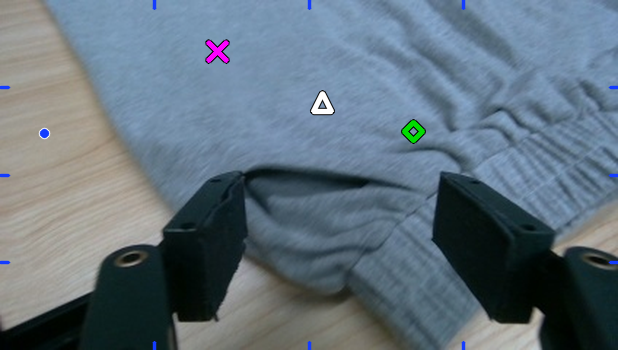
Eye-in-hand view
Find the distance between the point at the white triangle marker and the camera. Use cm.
~19.0 centimeters
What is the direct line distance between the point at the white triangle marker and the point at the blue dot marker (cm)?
~15.0 centimeters
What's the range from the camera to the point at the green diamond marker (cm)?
~18.1 centimeters
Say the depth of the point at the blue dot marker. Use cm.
~16.4 centimeters
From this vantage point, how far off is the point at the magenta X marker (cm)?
~20.7 centimeters
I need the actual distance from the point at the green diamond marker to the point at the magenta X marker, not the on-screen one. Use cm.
~13.5 centimeters
